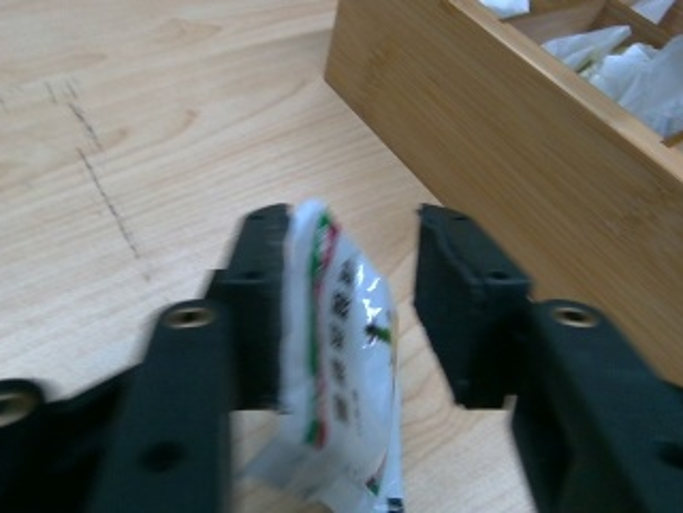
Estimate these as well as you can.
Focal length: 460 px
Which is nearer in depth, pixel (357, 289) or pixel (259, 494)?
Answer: pixel (357, 289)
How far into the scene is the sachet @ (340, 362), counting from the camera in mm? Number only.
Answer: 97
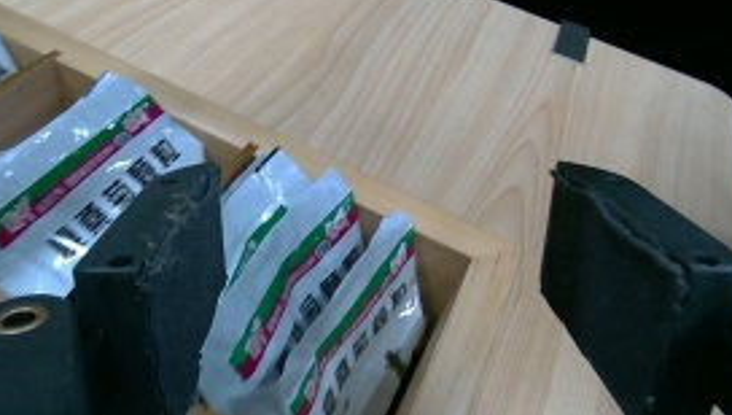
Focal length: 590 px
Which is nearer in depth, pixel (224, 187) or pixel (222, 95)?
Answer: pixel (224, 187)
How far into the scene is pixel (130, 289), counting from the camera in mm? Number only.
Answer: 72
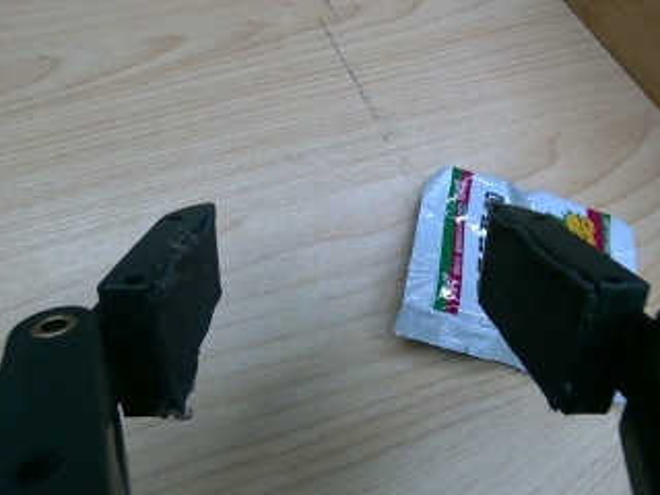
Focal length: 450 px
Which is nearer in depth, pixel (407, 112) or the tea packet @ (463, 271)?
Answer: tea packet @ (463, 271)
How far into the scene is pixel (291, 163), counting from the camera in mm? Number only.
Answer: 165
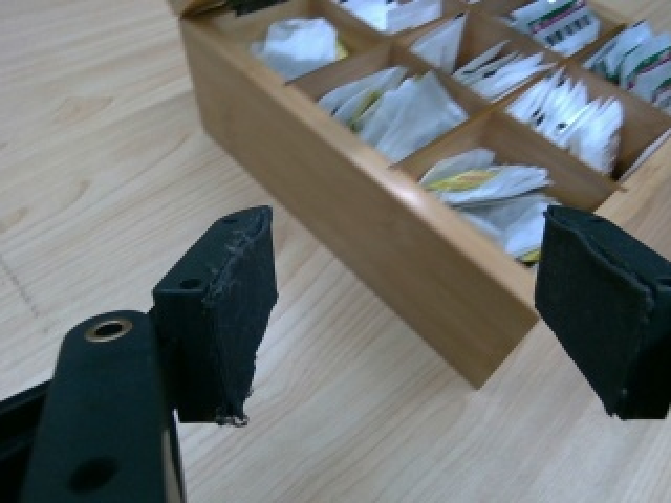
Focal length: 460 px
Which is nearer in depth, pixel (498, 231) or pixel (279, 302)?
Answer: pixel (498, 231)
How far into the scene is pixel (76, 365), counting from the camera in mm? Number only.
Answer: 66
